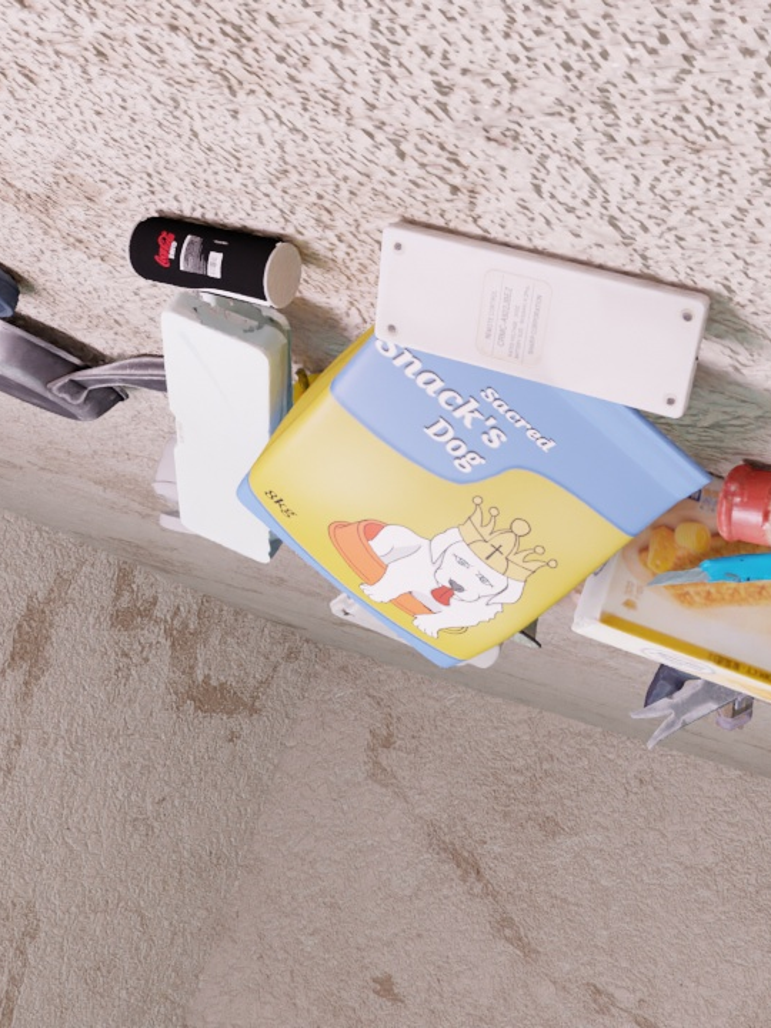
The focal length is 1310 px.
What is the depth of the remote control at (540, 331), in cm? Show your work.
Opposite edges: (377, 281), (696, 361)
Actual size across the view ≈ 13.3 cm
Apparent size = √((696 - 377)² + (361 - 281)²) = 329 px
Depth = focal length × actual size / apparent size = 1310 × 13.3 / 329 = 53.0 cm
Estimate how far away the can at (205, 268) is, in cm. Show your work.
Opposite edges: (129, 242), (300, 279)
Actual size across the view ≈ 8.3 cm
Apparent size = √((300 - 129)² + (279 - 242)²) = 175 px
Depth = focal length × actual size / apparent size = 1310 × 8.3 / 175 = 62.1 cm
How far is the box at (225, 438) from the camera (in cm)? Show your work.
Opposite edges: (221, 296), (244, 557)
Actual size across the view ≈ 15.0 cm
Apparent size = √((244 - 221)² + (557 - 296)²) = 262 px
Depth = focal length × actual size / apparent size = 1310 × 15.0 / 262 = 75.0 cm
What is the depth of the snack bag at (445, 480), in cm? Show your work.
Opposite edges: (330, 365), (586, 579)
Actual size across the view ≈ 16.1 cm
Apparent size = √((586 - 330)² + (579 - 365)²) = 334 px
Depth = focal length × actual size / apparent size = 1310 × 16.1 / 334 = 63.1 cm
